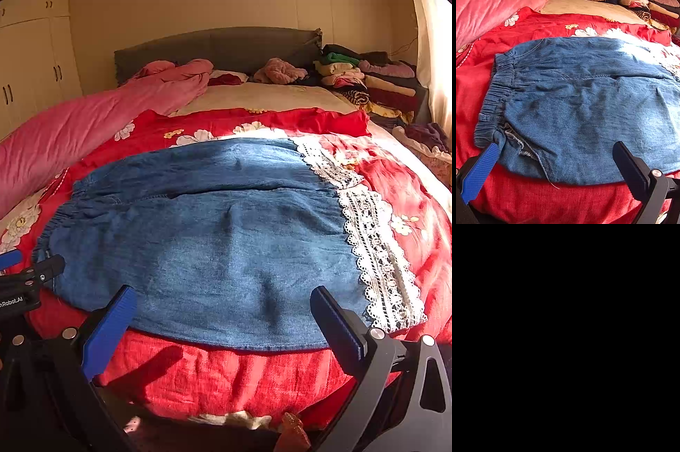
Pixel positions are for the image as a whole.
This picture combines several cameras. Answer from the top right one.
Input: The surface at (522, 11) or the surface at (528, 178): which one is farther away from the camera?
a: the surface at (522, 11)
b: the surface at (528, 178)
Output: a: the surface at (522, 11)
Input: Guess how far the surface at (502, 66) is from the lens.
a: 4.6 cm
b: 8.1 cm
c: 14.0 cm
d: 24.4 cm
Output: d: 24.4 cm
Input: How far does the surface at (649, 14) lie from the point of view of this shot?
a: 120.0 cm
b: 222.1 cm
Output: a: 120.0 cm
Input: Figure out the depth difference between the surface at (629, 71) and the closer surface at (522, 158)
a: 11.2 cm
b: 20.3 cm
Output: a: 11.2 cm
